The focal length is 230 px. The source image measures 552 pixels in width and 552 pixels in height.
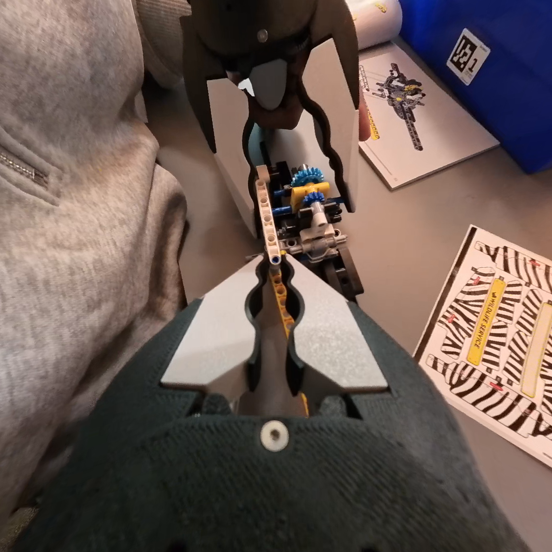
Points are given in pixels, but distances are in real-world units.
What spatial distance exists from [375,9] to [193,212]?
0.315m

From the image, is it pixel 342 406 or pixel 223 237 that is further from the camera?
pixel 223 237

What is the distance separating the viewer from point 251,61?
0.145 m

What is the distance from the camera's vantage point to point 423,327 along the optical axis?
181mm

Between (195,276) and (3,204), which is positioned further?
(195,276)

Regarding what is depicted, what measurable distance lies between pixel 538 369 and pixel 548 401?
0.021m

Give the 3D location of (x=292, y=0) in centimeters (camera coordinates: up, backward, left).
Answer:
(15.5, -13.0, -0.9)

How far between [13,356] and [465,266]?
288mm

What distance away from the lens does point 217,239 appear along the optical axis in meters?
0.213

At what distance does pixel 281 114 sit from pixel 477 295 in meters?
0.221

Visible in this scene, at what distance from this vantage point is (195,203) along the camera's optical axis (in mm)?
227

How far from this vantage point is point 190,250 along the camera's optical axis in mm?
209

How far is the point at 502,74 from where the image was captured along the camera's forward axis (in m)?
0.213

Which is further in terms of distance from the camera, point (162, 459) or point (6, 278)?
point (6, 278)

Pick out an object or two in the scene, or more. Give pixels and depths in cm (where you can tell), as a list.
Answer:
- instruction booklet [418, 119]: 25.2 cm
- bin [492, 74]: 21.9 cm
- assembly [313, 227]: 14.9 cm
- yellow beam [281, 298]

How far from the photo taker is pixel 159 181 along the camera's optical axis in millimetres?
190

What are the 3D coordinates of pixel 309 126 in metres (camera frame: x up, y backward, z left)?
(0.166, -0.257, -0.037)

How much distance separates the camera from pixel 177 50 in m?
0.218
